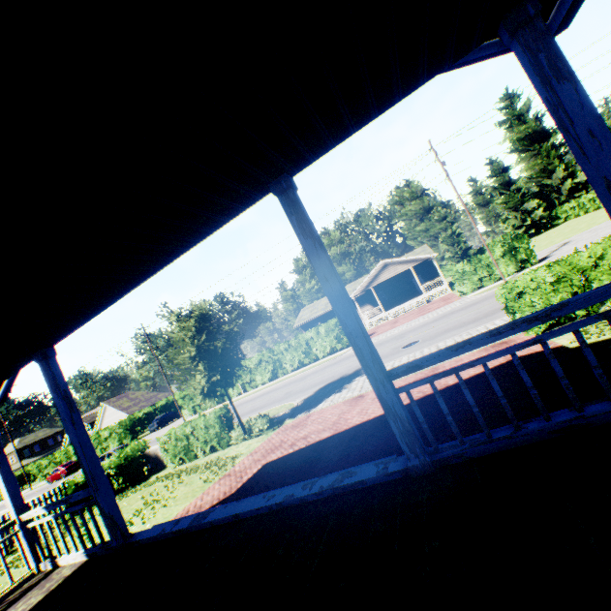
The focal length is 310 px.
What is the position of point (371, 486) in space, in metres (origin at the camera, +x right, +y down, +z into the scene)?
(0.72, 1.99, 3.41)

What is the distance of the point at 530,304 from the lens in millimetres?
9478

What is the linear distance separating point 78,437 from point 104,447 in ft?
156

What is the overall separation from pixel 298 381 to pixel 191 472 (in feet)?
41.0

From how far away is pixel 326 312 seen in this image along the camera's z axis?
44634 mm

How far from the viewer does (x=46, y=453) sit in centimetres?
7275

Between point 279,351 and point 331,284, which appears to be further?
point 279,351

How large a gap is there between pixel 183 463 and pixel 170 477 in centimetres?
362

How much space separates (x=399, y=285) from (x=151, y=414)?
150 ft

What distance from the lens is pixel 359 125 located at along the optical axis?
3183 millimetres

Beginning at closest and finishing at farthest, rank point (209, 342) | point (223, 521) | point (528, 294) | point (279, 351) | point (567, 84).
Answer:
1. point (567, 84)
2. point (223, 521)
3. point (528, 294)
4. point (209, 342)
5. point (279, 351)

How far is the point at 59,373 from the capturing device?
17.1ft

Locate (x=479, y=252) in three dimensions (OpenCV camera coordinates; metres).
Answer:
(35.64, -10.87, 63.55)

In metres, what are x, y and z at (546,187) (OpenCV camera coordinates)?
(52.21, -25.58, 67.30)

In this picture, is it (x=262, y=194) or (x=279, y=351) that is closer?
(x=262, y=194)

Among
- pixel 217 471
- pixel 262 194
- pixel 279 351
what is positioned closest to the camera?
pixel 262 194

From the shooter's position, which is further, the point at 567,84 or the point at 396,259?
the point at 396,259

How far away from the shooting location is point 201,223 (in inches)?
141

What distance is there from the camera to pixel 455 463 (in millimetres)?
3115

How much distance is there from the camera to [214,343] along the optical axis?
13.5 metres

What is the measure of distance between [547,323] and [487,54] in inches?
354

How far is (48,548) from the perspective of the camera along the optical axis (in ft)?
18.7

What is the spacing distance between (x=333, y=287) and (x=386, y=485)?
2185mm
